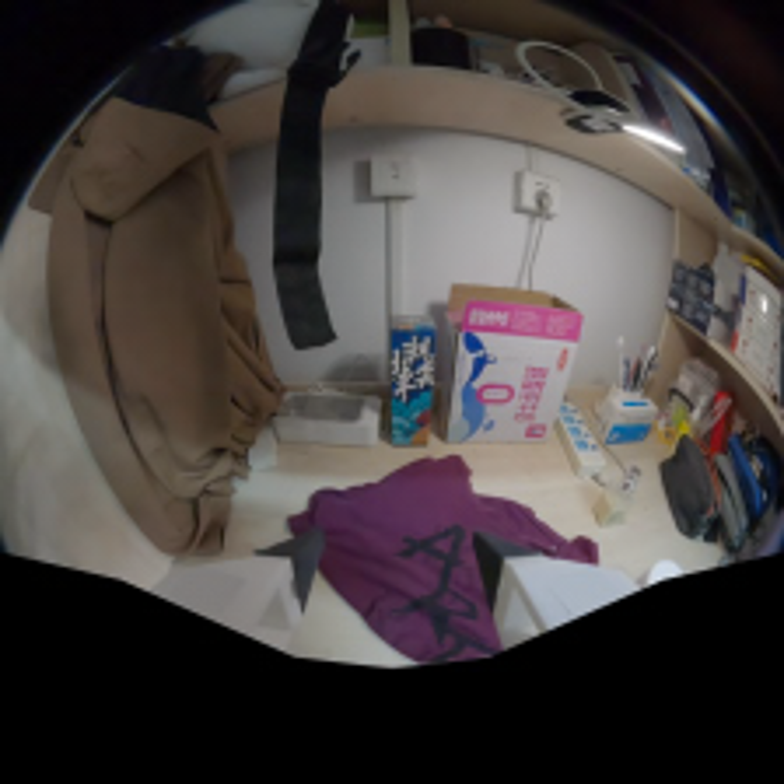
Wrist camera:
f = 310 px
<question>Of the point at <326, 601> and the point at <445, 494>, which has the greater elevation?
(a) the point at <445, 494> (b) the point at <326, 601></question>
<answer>a</answer>
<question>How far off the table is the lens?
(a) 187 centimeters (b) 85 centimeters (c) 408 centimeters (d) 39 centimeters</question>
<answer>d</answer>
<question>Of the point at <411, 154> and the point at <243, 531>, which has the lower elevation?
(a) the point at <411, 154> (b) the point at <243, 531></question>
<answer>b</answer>
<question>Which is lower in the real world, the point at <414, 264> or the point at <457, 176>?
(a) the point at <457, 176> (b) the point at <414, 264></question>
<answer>b</answer>
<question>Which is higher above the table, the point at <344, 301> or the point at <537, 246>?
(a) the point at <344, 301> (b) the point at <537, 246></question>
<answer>b</answer>
